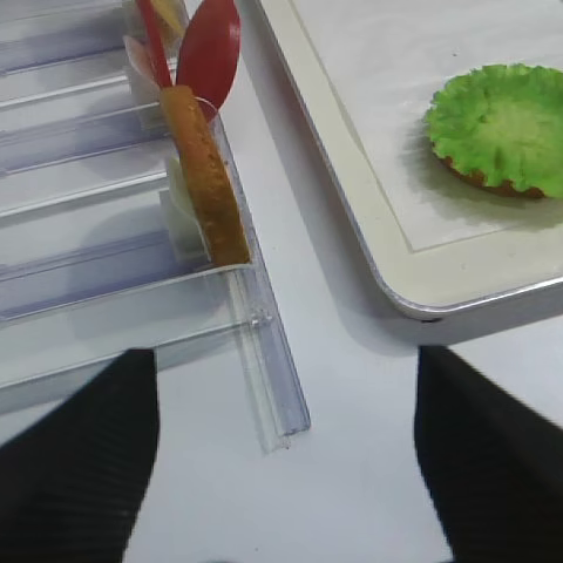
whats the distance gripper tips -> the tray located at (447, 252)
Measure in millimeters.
Distance is 231 mm.
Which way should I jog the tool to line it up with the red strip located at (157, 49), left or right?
Left, judging by the image.
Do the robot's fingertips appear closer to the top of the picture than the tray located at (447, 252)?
No.
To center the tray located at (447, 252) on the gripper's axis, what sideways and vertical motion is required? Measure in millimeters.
The in-plane displacement from the gripper axis to the tray located at (447, 252) amounts to 95 mm right and 49 mm down.
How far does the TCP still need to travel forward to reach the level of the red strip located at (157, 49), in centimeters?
Roughly 26.0 cm.
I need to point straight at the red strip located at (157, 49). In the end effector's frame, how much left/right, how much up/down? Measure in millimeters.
Move the gripper 72 mm left and 58 mm up.
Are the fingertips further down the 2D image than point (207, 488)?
No.
